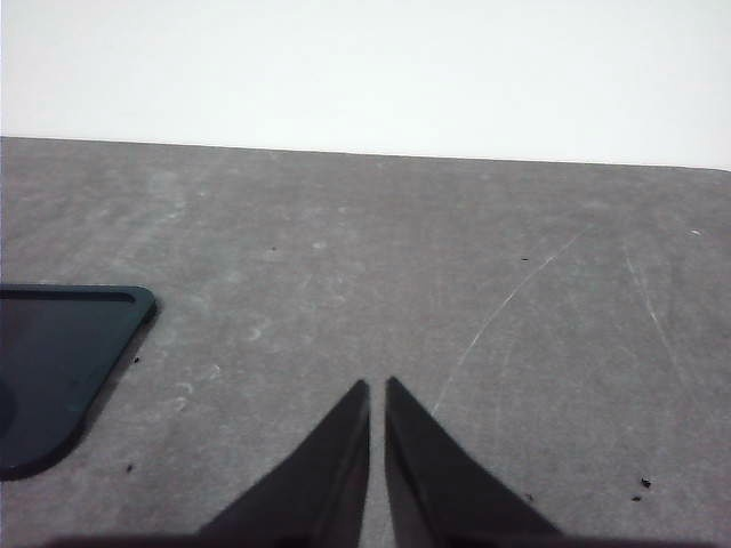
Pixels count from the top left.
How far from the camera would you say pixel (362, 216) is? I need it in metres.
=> 0.532
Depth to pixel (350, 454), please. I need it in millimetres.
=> 87
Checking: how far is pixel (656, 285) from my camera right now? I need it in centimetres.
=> 43.4
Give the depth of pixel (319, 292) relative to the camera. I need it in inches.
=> 15.8
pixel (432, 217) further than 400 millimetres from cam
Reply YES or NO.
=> YES
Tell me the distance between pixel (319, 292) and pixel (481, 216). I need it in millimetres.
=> 226
